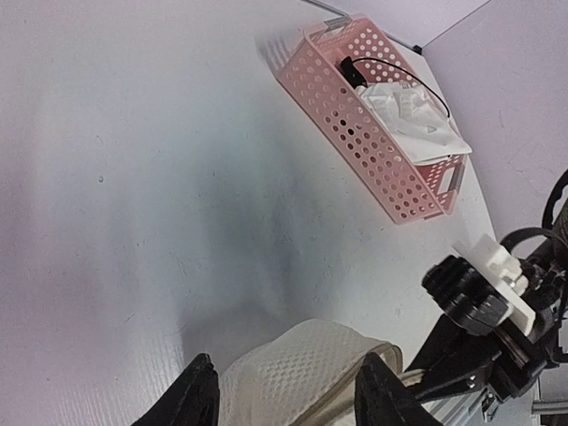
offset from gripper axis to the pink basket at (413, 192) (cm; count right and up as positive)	(15, -6)
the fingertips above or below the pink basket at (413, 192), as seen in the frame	below
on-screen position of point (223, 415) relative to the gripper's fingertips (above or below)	below
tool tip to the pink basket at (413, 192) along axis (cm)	29
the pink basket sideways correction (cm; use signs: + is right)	15
